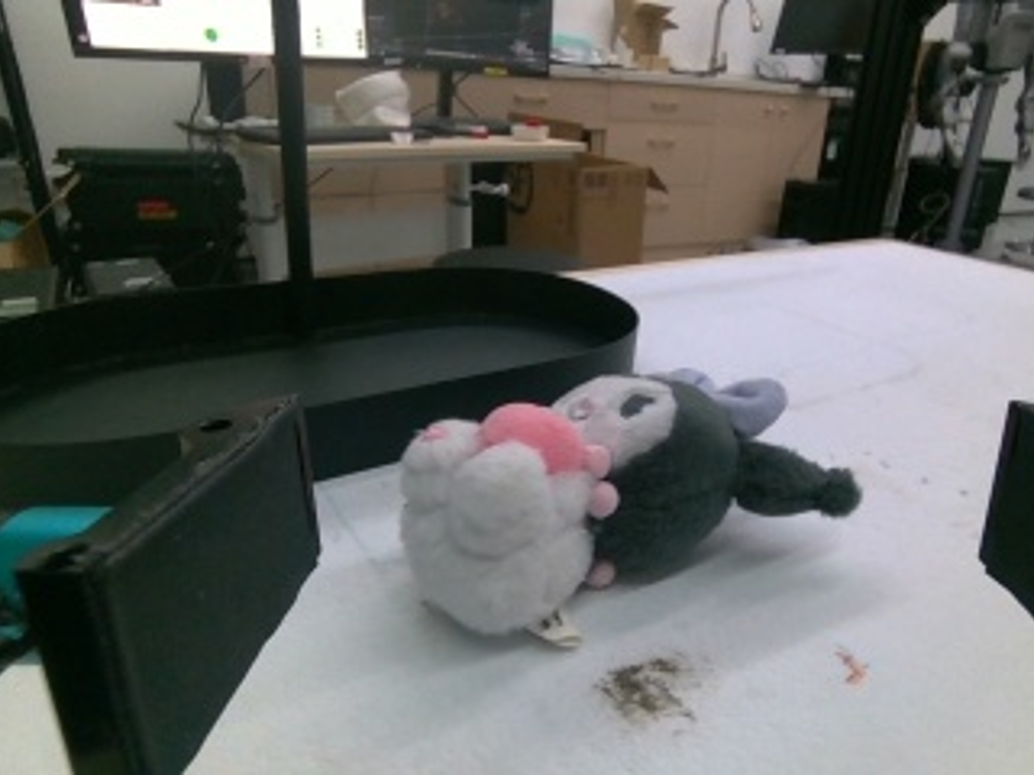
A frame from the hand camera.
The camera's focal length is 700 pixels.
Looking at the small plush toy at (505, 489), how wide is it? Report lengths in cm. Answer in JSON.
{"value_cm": 4.8}
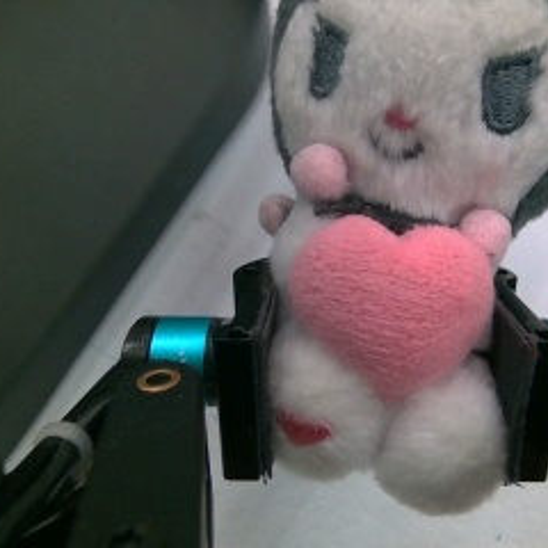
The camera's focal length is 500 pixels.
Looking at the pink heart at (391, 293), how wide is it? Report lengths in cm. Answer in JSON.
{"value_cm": 3.1}
